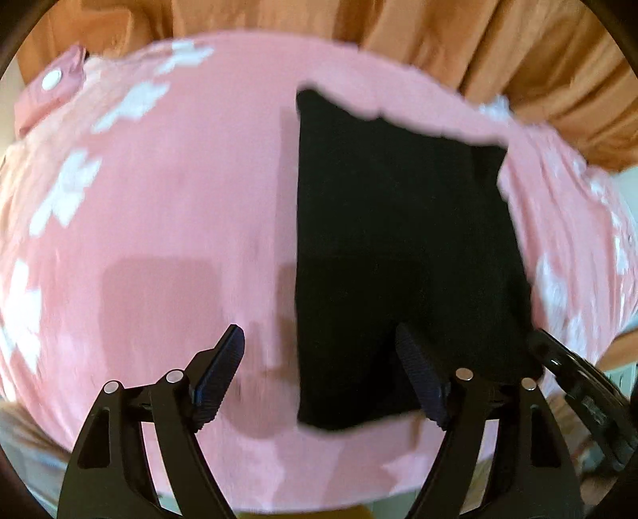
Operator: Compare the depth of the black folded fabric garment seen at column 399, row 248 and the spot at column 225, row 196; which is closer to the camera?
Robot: The black folded fabric garment seen at column 399, row 248 sits closer.
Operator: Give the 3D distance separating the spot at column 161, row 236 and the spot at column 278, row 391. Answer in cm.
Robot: About 12.6 cm.
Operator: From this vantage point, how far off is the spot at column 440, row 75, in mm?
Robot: Roughly 316 mm.
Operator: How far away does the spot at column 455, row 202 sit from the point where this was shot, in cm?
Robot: 16.4 cm.
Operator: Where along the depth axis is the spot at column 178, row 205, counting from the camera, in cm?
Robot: It's 15.4 cm away.
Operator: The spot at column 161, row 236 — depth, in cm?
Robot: Close to 14.3 cm.
